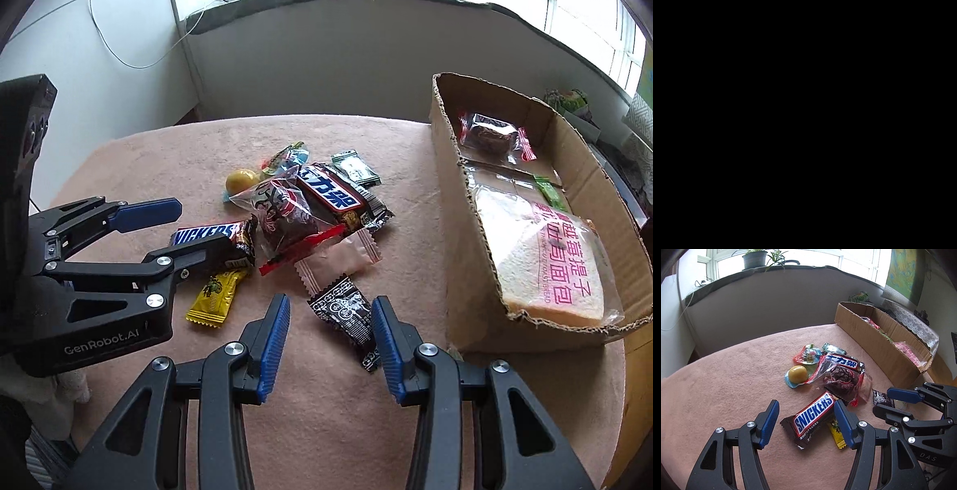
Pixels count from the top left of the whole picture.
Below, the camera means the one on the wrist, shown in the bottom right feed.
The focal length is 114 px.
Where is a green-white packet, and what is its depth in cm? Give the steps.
Position in the image: (832, 349)
Edge pixels: (822, 346), (846, 354)
Size in pixels = √((846 − 822)² + (354 − 346)²) = 25 px
True size ≈ 4.9 cm
Distance = focal length × true size / size in pixels = 114 × 4.9 / 25 = 22.3 cm
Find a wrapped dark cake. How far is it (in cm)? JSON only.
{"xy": [838, 378], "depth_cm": 13.8}
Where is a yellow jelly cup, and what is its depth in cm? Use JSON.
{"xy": [798, 374], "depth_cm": 15.5}
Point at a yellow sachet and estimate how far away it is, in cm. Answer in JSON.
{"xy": [836, 431], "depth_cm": 11.4}
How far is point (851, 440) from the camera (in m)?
0.07
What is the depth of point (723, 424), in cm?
11.0
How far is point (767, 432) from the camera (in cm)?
7.5
